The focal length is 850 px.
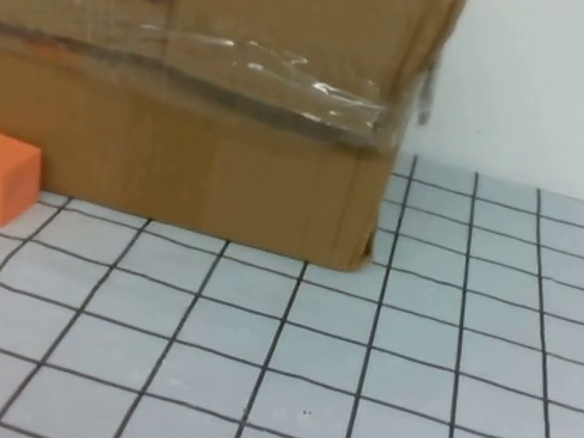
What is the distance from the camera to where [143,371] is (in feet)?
1.336

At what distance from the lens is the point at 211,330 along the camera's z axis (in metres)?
0.440

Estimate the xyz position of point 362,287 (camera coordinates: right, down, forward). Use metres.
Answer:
(0.041, 0.040, 0.496)

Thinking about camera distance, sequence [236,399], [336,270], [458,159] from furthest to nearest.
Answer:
[458,159] > [336,270] > [236,399]

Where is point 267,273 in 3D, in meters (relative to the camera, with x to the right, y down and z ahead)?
(-0.014, 0.031, 0.488)

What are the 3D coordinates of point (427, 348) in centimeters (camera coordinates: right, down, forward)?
(7.4, 7.1, 46.3)

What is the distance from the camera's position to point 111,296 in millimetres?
444

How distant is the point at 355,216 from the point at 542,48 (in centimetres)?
21.1

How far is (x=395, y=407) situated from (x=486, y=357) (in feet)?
0.247

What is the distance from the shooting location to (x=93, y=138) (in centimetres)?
47.6

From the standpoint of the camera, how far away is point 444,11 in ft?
1.297

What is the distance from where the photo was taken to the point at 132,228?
49.6 cm

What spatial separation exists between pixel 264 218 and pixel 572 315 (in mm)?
199

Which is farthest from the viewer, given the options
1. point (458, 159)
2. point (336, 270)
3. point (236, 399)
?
point (458, 159)

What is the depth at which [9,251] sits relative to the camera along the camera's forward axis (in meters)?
0.457

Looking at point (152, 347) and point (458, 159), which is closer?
point (152, 347)

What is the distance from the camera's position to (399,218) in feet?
1.861

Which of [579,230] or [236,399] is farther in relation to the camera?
[579,230]

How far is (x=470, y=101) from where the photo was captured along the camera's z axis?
2.027 ft

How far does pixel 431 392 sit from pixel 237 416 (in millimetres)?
105
